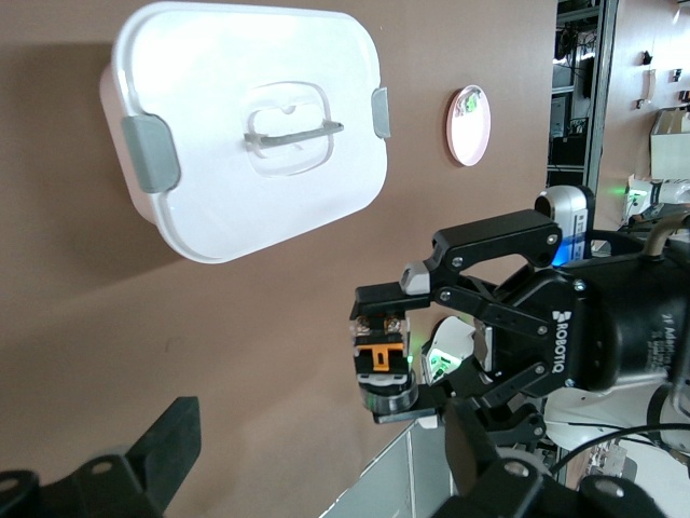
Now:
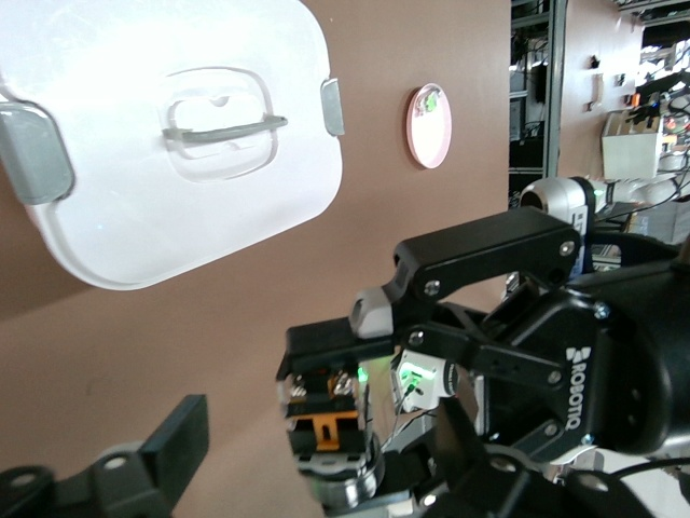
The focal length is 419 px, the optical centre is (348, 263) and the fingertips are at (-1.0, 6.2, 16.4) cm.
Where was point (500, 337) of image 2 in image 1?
[505, 300]
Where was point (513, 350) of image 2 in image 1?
[513, 308]
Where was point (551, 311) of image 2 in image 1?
[542, 283]
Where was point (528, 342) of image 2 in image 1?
[525, 305]
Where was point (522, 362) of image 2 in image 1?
[518, 317]
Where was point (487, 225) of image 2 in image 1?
[499, 221]
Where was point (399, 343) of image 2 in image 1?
[433, 299]
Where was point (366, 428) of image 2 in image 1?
[407, 357]
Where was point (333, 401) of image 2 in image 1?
[387, 336]
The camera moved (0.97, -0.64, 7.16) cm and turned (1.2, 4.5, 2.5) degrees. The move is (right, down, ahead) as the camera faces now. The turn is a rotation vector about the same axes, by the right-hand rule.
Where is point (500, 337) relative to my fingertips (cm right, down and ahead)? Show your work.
Same point in image 1: (505, 300)
Lens distortion: small
With the camera's turn undone = (505, 300) rotated by (-1.2, -4.5, -2.5) degrees = (470, 302)
Disparity in y = 302 − 337 = -35 px
Pixels from centre = 302 − 263 = 39 px
Depth = (focal length × move down − pixels from centre × move ahead) / disparity = (419 × (-0.64) − 39 × 7.16) / (-35) = (-268.16 − 279.24) / (-35) = -547.4 / (-35) = 15.6 cm
Right of the camera = (x − centre x) × depth / focal length = (500 − 348) × 15.6 / 419 = 5.7 cm
Down from the camera = (y − centre y) × depth / focal length = (337 − 263) × 15.6 / 419 = 2.8 cm
Offset = (right, down, depth) − fingertips = (5.7, 2.8, 15.6) − (-1.0, 6.2, 16.4) = (6.7, -3.4, -0.8) cm
Would the fingertips close on that exact spot? no
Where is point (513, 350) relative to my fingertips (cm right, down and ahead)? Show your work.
Same point in image 1: (513, 308)
Lens distortion: small
With the camera's turn undone = (513, 308) rotated by (-1.2, -4.5, -2.5) degrees = (478, 309)
Disparity in y = 309 − 350 = -41 px
Pixels from centre = 309 − 263 = 46 px
Depth = (focal length × move down − pixels from centre × move ahead) / disparity = (419 × (-0.64) − 46 × 7.16) / (-41) = (-268.16 − 329.36) / (-41) = -597.52 / (-41) = 14.6 cm
Right of the camera = (x − centre x) × depth / focal length = (513 − 348) × 14.6 / 419 = 5.7 cm
Down from the camera = (y − centre y) × depth / focal length = (350 − 263) × 14.6 / 419 = 3.0 cm
Offset = (right, down, depth) − fingertips = (5.7, 3.0, 14.6) − (-1.0, 6.2, 16.4) = (6.7, -3.2, -1.8) cm
Would the fingertips close on that exact spot? no
